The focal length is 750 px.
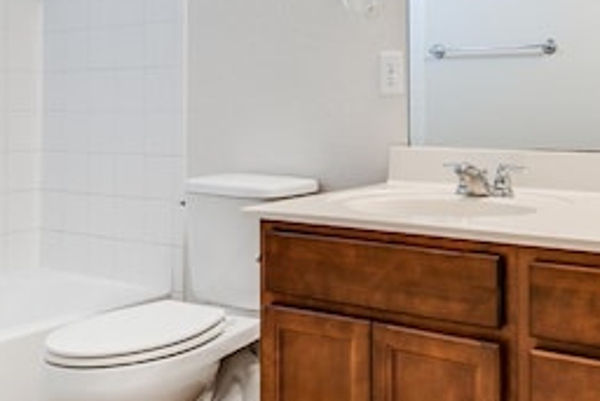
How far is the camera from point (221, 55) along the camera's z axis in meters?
2.60

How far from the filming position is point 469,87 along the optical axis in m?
1.97

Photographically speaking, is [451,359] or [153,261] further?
[153,261]

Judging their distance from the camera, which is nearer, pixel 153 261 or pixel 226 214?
pixel 226 214

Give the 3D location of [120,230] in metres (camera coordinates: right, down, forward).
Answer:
(-0.63, 0.09, 3.05)

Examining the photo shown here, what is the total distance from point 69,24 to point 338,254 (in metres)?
2.00

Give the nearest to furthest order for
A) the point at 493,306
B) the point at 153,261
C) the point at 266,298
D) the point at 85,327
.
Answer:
the point at 493,306 < the point at 266,298 < the point at 85,327 < the point at 153,261

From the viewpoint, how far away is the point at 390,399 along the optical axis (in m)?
1.54

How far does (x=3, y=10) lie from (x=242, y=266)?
1534 millimetres

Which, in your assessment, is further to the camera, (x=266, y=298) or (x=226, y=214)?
(x=226, y=214)

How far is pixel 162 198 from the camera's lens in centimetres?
287

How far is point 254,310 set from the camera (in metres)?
2.45

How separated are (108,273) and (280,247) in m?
1.54

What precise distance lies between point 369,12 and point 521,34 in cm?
50

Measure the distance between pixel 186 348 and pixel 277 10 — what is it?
1040mm

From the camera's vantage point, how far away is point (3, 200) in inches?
129

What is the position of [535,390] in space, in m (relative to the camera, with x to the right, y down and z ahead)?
(0.41, 0.33, 1.31)

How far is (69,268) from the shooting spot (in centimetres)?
327

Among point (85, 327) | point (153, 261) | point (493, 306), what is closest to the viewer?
point (493, 306)

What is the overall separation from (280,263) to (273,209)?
0.39ft

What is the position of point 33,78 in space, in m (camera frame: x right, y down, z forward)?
(-1.02, -0.51, 3.29)

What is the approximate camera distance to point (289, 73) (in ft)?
7.88

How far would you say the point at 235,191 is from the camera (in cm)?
232
